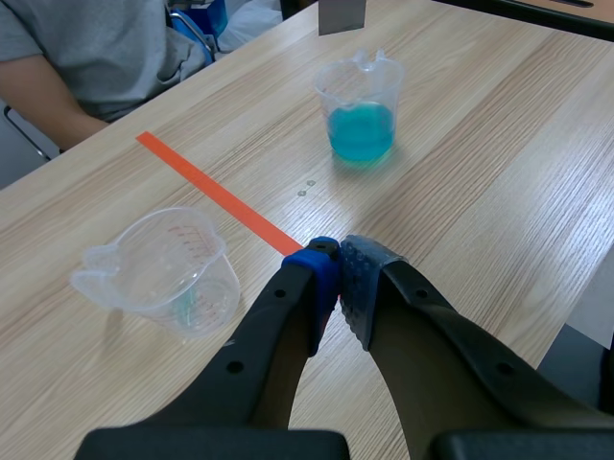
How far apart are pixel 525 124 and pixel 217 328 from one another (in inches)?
16.53

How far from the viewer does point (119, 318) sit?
0.36 m

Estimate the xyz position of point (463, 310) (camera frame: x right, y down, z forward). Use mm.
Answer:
(132, 62, 322)

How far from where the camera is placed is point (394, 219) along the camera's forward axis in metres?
0.39

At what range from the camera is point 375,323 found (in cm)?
8.9

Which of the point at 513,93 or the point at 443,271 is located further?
the point at 513,93

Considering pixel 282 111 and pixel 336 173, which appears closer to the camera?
pixel 336 173

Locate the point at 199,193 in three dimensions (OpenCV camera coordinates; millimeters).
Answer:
(-131, -53, 444)

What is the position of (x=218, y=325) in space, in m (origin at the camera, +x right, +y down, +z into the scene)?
(-0.082, 0.078, 0.336)

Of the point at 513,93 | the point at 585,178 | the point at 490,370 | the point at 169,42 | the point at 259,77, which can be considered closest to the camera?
the point at 490,370

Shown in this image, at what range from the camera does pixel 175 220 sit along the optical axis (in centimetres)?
31.5

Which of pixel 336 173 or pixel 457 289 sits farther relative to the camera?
pixel 336 173

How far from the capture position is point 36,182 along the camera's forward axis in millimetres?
491

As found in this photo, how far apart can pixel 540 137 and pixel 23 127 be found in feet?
3.22

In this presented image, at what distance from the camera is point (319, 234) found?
1.272 ft

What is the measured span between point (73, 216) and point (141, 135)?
0.488 ft

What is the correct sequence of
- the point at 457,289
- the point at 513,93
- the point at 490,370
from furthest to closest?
the point at 513,93, the point at 457,289, the point at 490,370

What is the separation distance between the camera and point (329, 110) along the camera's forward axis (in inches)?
15.44

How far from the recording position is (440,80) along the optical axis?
0.52m

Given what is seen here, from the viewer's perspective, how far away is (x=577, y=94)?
0.47m

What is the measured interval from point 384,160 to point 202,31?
2.09m

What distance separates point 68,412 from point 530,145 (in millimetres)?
531

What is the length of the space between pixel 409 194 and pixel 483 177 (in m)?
0.08
